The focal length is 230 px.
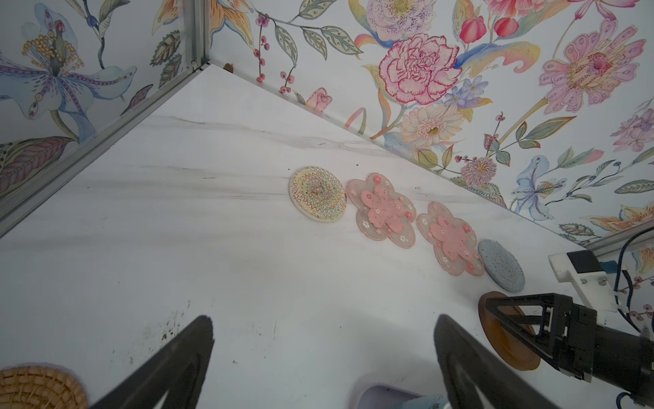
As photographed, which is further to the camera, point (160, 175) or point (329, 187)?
point (329, 187)

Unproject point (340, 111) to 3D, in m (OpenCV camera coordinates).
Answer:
(0.039, -0.198, 0.556)

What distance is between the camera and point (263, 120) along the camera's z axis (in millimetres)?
443

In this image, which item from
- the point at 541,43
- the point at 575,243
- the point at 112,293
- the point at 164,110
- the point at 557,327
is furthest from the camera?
the point at 575,243

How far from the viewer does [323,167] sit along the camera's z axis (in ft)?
1.421

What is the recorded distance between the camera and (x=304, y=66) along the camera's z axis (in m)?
0.502

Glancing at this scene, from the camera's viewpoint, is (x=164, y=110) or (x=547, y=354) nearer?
(x=547, y=354)

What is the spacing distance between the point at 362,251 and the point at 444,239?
19.4 cm

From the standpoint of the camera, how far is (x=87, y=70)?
30.8 centimetres

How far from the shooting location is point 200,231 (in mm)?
285

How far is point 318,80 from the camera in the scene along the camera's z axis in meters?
0.518

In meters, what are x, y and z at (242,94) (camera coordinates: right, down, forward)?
(-0.164, -0.195, 0.460)

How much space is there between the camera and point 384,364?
0.281 m

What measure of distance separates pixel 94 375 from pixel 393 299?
32.7 cm

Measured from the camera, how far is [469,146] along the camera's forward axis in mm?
569

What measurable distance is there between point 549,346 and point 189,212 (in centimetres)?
44.9

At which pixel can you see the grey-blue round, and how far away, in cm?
[501, 263], 47.1 cm

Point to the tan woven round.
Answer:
(39, 388)

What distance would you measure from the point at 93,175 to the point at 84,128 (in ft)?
0.385
